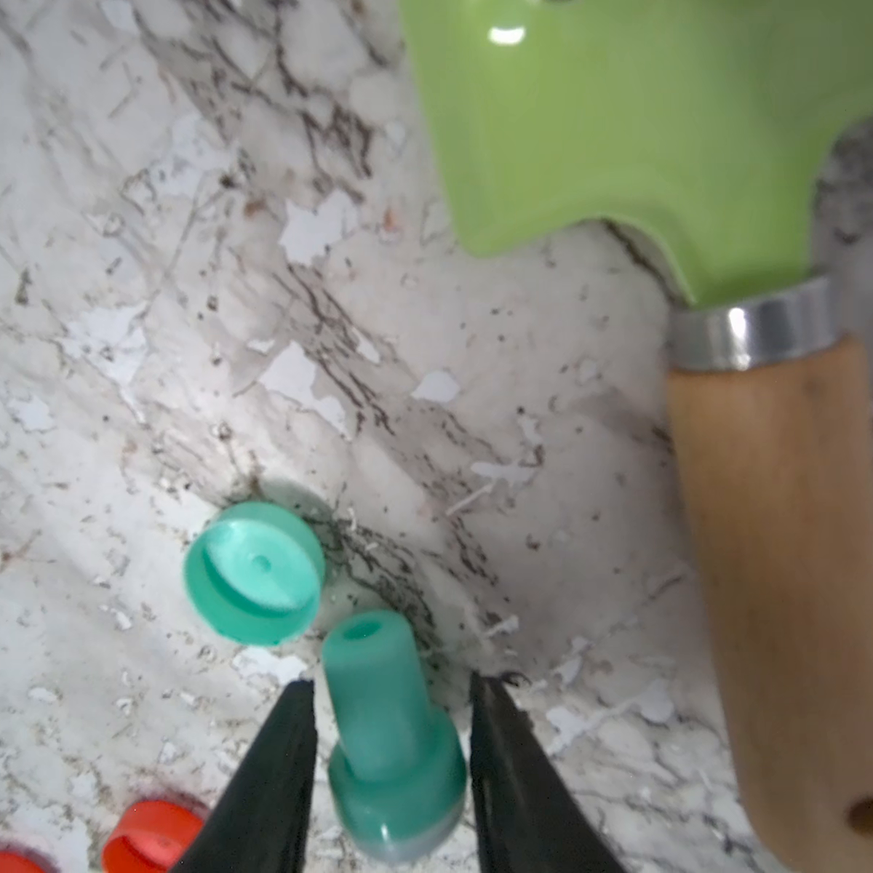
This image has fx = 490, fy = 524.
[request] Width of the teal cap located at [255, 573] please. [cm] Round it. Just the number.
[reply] 3
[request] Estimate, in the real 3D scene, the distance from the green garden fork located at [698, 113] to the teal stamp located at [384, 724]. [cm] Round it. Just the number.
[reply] 10
